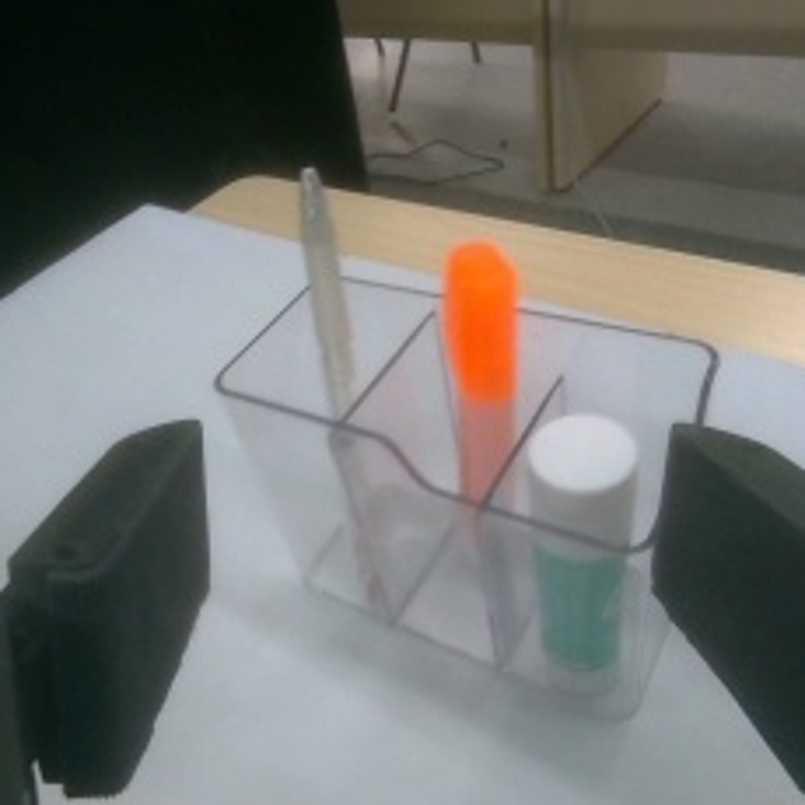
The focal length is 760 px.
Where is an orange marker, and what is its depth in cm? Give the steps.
Position in the image: (481, 295)
Edge pixels: (453, 371), (516, 371)
Size in the image = 516 − 453 = 63 px
True size ≈ 1.7 cm
Distance from the camera = focal length × true size / size in the image = 760 × 1.7 / 63 = 20.5 cm
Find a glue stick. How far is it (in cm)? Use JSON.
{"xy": [582, 446], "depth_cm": 18.3}
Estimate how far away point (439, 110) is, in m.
2.280
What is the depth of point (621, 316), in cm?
40.1
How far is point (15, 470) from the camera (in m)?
0.372
